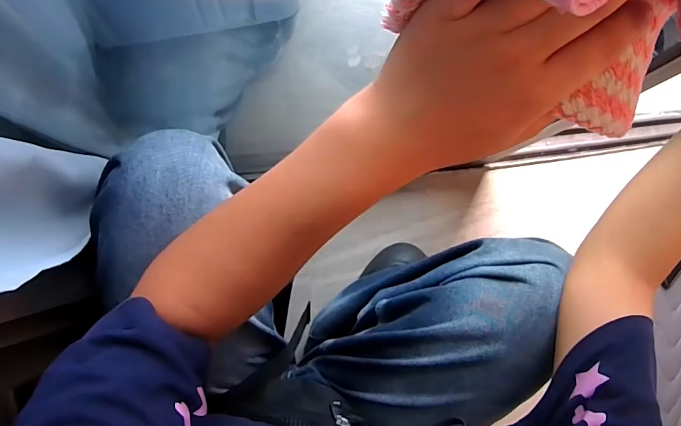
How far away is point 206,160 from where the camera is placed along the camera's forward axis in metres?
0.31

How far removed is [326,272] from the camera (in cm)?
72.9

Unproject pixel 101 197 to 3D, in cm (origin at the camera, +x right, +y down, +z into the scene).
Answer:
(-18.5, -0.6, 30.4)

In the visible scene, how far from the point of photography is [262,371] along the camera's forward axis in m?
0.44

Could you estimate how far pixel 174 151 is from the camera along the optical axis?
29.7 cm

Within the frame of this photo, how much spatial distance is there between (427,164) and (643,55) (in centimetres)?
11.8

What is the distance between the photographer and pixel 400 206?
0.74 metres

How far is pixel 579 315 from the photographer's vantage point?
274 mm

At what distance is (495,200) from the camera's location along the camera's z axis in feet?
2.48

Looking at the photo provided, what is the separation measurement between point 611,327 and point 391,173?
0.636ft

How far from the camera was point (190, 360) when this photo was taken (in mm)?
227

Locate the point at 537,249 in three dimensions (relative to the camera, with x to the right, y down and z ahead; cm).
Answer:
(16.9, 3.6, 35.2)

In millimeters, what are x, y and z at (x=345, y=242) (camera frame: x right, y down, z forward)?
(8, 49, 739)

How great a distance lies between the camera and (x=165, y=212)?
283 mm
